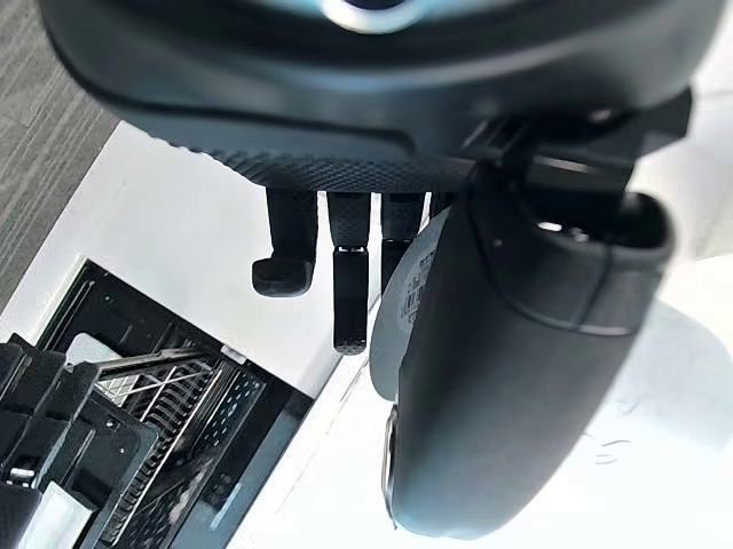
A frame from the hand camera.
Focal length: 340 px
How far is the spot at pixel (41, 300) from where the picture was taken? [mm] 760mm
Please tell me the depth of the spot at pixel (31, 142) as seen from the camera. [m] 0.651m
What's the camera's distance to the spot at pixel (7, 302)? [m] 0.767m
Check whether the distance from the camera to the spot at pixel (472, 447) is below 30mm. no
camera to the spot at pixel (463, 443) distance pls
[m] 0.060m
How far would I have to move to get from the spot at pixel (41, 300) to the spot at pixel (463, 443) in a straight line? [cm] 105.4cm
